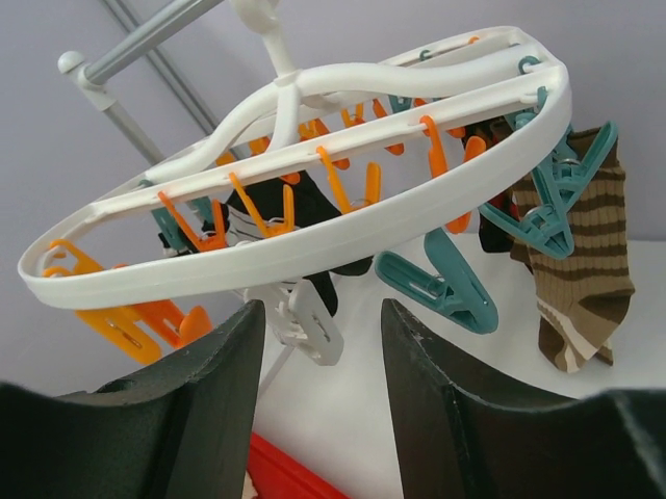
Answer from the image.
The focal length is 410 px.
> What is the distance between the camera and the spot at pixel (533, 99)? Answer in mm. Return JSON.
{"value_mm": 190}
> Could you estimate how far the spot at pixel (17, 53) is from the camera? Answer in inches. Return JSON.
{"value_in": 24.2}
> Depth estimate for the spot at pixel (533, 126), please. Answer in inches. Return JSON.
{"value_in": 5.7}
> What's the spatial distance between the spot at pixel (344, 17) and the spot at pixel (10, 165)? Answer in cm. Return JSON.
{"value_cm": 54.8}
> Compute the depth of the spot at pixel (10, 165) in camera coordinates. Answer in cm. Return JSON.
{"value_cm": 62.1}
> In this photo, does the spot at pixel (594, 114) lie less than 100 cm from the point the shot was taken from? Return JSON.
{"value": true}
